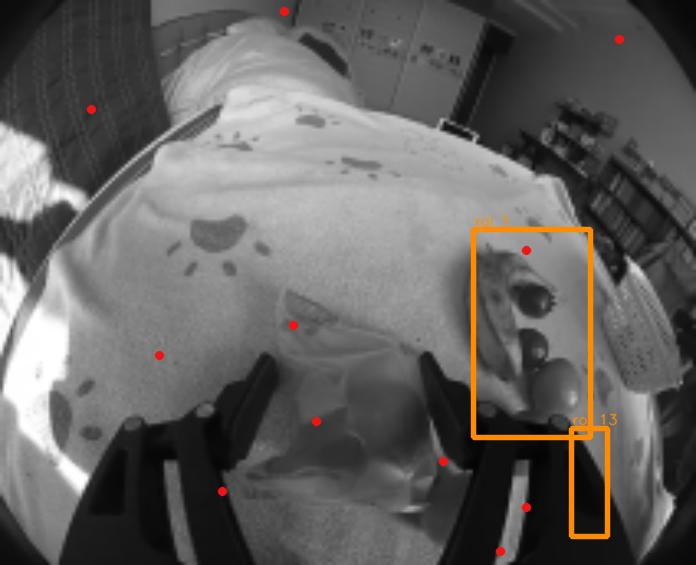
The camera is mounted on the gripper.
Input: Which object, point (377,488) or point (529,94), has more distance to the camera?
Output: Point (529,94)
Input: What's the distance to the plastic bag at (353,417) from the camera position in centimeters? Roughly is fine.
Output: 9 cm
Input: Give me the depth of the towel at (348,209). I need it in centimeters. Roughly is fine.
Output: 20 cm
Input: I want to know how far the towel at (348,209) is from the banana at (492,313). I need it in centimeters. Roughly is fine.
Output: 13 cm
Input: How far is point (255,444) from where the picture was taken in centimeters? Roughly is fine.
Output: 10 cm
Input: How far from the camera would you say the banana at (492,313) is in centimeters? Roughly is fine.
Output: 15 cm
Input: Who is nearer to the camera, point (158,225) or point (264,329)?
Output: Point (264,329)
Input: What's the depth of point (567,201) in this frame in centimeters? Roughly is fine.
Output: 39 cm
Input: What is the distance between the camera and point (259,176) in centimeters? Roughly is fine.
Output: 21 cm
